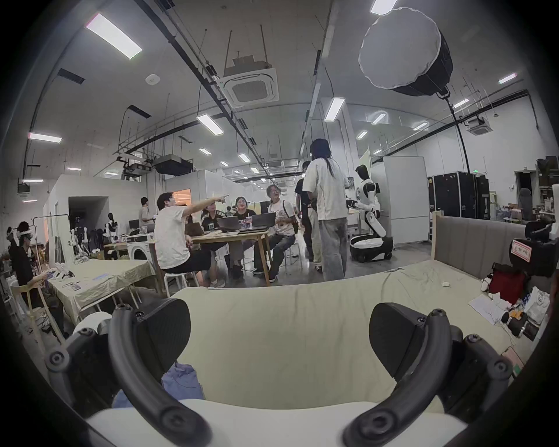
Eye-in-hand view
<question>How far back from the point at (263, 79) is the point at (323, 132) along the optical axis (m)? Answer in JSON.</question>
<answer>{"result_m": 4.00}</answer>
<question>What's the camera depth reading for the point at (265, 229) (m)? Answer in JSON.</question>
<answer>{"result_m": 1.78}</answer>
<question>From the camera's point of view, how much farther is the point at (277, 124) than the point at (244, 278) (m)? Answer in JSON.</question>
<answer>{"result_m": 4.13}</answer>
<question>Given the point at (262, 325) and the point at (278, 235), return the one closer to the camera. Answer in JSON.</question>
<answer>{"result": "point at (262, 325)"}</answer>
